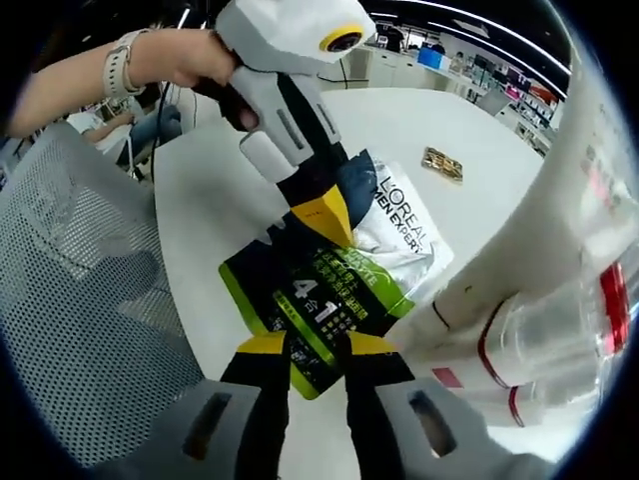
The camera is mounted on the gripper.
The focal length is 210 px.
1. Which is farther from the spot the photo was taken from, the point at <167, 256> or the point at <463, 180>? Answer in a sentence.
In terms of distance to the camera, between the point at <167, 256> and the point at <463, 180> the larger belongs to the point at <463, 180>.
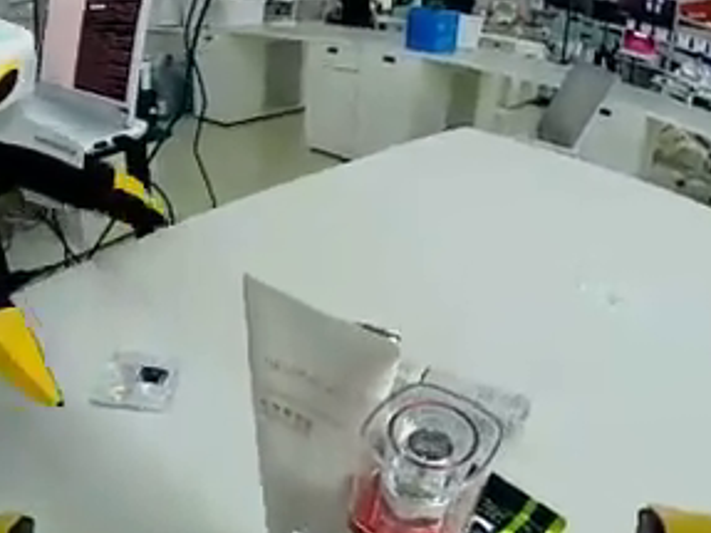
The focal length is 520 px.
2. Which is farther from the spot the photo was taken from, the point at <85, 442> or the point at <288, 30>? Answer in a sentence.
In terms of distance to the camera, between the point at <85, 442> and the point at <288, 30> the larger belongs to the point at <288, 30>.
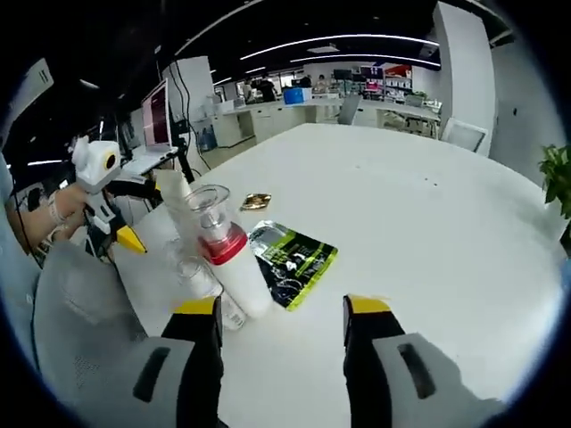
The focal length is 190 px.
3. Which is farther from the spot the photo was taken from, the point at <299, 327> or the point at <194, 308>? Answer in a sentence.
In terms of distance to the camera, between the point at <299, 327> and the point at <194, 308> the larger belongs to the point at <299, 327>.
